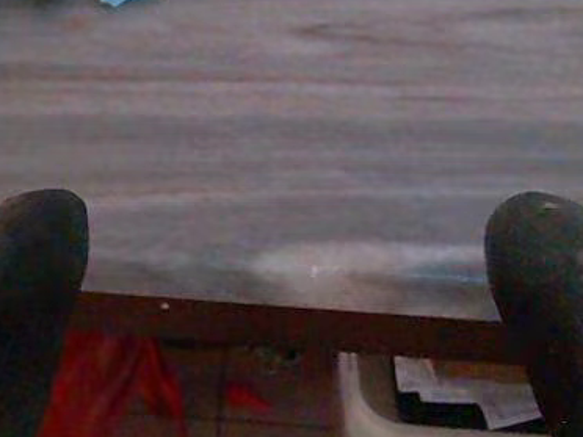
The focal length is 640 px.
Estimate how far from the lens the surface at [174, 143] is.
Maybe 18.2 cm.

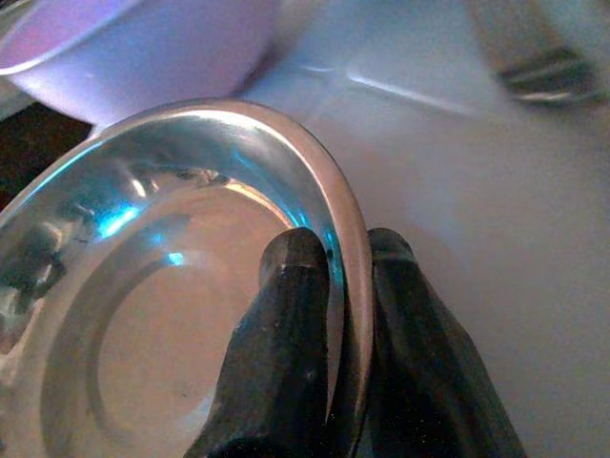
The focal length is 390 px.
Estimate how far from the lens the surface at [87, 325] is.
Maybe 14.5 cm.

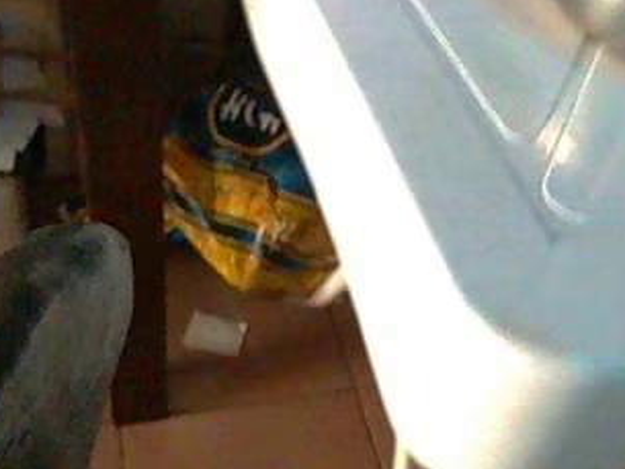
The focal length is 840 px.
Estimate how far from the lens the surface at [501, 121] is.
Maybe 20.9 cm.

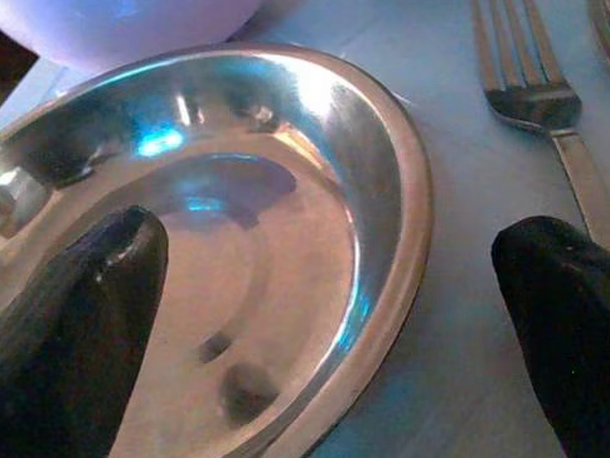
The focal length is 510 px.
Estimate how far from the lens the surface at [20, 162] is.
Maybe 17.7 cm.

